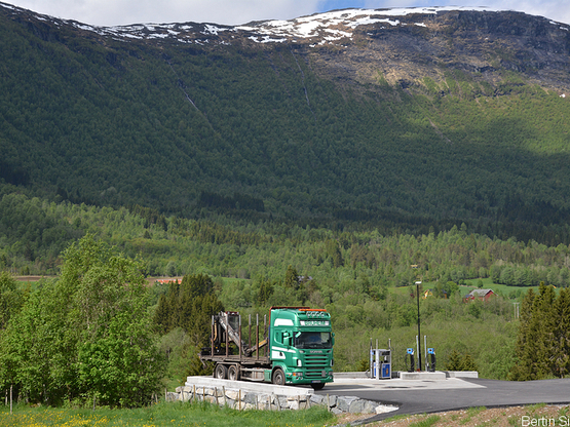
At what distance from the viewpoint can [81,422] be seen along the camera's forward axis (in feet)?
111

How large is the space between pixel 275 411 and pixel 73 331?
2356 cm

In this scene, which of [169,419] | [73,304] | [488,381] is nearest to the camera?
[169,419]

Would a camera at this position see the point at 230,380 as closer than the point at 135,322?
Yes

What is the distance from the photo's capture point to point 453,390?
3290cm

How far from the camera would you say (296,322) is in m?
32.9

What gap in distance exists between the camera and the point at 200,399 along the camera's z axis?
35128 mm

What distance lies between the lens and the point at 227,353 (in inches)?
1556

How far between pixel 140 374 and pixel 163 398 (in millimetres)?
4912

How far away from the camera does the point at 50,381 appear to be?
156ft

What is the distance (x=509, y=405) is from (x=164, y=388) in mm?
37317

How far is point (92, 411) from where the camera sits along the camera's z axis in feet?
128

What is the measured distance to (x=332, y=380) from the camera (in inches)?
1319

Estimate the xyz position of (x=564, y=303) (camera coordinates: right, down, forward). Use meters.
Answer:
(33.80, 10.87, 79.29)

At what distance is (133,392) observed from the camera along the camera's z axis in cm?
4654

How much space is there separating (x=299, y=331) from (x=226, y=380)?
5.49 meters

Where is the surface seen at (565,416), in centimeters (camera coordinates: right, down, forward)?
(987, 714, 2307)

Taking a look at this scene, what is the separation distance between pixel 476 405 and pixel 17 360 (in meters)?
34.5

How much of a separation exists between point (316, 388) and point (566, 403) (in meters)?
13.1

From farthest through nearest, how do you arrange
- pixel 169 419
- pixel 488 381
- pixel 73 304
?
pixel 73 304, pixel 488 381, pixel 169 419

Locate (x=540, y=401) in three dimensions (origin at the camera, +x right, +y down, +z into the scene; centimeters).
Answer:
(998, 736, 2559)

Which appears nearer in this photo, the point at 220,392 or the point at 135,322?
the point at 220,392

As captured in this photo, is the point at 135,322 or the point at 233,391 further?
the point at 135,322
